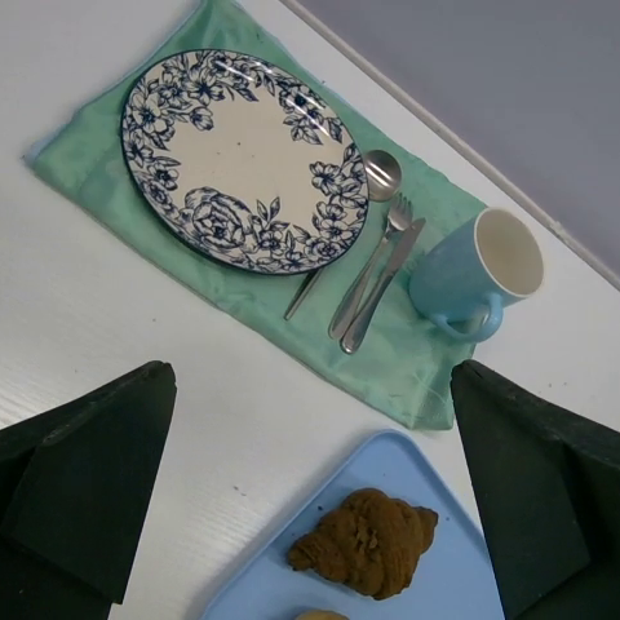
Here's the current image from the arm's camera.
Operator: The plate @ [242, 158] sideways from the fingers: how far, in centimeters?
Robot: left 7.0
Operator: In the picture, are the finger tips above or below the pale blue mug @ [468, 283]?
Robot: below
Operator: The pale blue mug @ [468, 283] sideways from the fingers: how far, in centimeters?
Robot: right 11.7
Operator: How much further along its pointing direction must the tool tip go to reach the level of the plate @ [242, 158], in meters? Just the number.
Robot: 0.294
